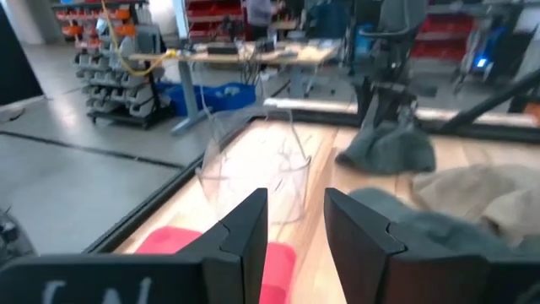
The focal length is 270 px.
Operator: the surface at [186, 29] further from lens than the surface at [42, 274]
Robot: yep
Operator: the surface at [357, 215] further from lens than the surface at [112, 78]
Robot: nope
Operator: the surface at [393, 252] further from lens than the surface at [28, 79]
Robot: nope
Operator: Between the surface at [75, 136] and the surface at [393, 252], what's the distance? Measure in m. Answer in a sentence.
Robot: The direct distance between the surface at [75, 136] and the surface at [393, 252] works out to 3.77 meters.
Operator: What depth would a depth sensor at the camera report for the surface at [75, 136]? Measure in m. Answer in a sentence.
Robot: The range from the camera to the surface at [75, 136] is 3.07 meters.
